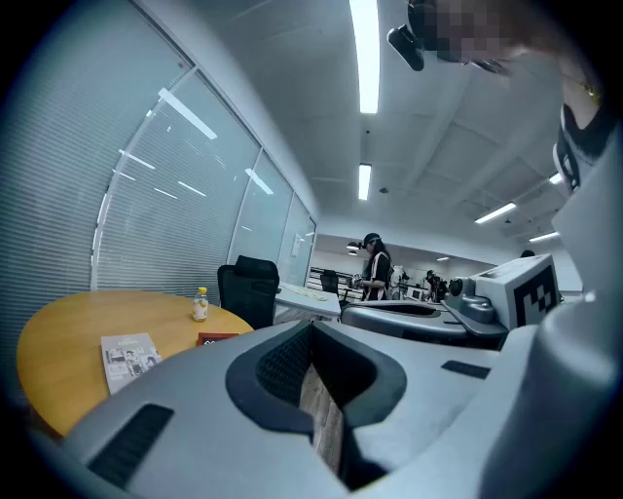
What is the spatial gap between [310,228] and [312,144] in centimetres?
199.6

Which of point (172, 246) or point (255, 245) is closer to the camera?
point (172, 246)

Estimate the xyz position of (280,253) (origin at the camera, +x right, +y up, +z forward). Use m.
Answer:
(-0.505, -0.067, 2.518)

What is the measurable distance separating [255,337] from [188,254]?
1.291 meters

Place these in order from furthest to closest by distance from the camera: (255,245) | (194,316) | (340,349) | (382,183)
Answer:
1. (382,183)
2. (255,245)
3. (194,316)
4. (340,349)

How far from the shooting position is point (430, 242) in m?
3.648

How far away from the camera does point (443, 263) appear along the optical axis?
4288 millimetres

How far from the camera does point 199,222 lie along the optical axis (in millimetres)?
1030

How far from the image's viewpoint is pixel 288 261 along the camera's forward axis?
2.890 m

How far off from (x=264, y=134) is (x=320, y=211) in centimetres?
303.2

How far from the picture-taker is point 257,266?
3.604 feet

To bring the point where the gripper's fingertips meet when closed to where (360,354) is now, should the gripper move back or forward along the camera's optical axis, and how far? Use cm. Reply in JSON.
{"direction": "back", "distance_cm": 4.9}

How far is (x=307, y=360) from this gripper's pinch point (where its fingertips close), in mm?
34

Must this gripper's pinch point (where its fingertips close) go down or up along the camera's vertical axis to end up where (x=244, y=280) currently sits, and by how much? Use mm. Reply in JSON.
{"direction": "down", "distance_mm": 181}

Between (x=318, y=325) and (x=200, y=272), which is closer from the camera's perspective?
(x=318, y=325)

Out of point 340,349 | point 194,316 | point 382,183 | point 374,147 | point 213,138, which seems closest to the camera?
point 340,349

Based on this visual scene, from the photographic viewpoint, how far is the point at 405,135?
78.37 inches

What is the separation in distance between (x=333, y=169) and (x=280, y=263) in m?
2.418

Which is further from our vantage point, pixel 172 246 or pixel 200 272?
pixel 200 272

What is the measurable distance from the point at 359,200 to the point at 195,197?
158.43 inches

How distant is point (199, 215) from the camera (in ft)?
3.343

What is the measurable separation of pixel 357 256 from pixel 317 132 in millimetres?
3890

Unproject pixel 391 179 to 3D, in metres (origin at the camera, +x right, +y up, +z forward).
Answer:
(2.032, 1.749, 3.193)

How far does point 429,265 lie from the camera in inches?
172.60

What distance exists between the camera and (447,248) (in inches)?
139.03

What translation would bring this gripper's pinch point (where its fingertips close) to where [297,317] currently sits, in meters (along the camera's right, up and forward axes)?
(-0.272, -1.354, 2.810)

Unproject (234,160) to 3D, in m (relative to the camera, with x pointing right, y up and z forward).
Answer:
(-0.741, 0.878, 1.219)
